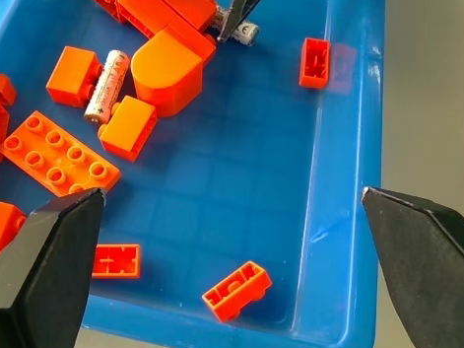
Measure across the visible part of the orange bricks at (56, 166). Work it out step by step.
Physical size ≈ 2.8 cm
Endpoints: (43, 185), (76, 139)
Size in the image = √((76 − 43)² + (185 − 139)²) = 57 px
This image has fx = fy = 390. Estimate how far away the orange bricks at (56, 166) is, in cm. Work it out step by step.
Distance = focal length × physical size / size in the image = 390 × 2.8 / 57 = 19.2 cm
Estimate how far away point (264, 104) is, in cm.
22.2
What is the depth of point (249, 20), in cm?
24.3
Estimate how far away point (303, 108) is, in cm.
22.1
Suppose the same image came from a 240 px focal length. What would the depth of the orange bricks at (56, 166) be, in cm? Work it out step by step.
Distance = focal length × physical size / size in the image = 240 × 2.8 / 57 = 11.8 cm
